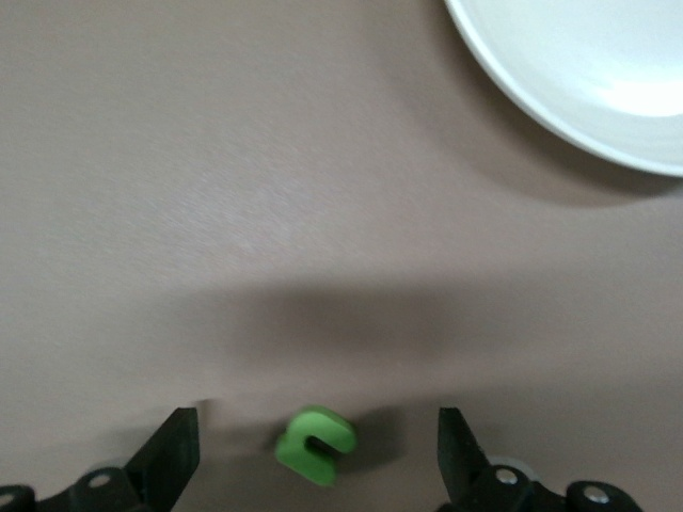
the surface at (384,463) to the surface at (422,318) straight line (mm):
59
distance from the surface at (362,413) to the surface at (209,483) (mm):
64
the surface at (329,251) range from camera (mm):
160
